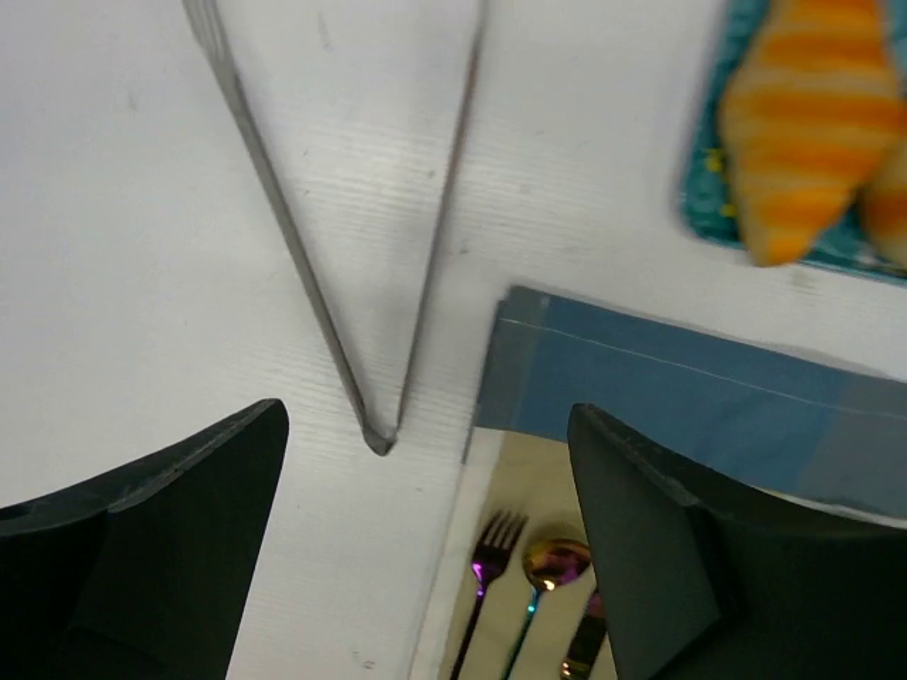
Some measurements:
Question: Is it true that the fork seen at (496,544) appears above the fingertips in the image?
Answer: No.

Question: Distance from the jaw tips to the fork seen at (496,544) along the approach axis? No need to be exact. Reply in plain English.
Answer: Estimated 4 centimetres.

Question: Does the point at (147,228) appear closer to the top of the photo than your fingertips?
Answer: Yes.

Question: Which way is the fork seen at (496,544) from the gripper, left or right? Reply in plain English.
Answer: Easy: right.

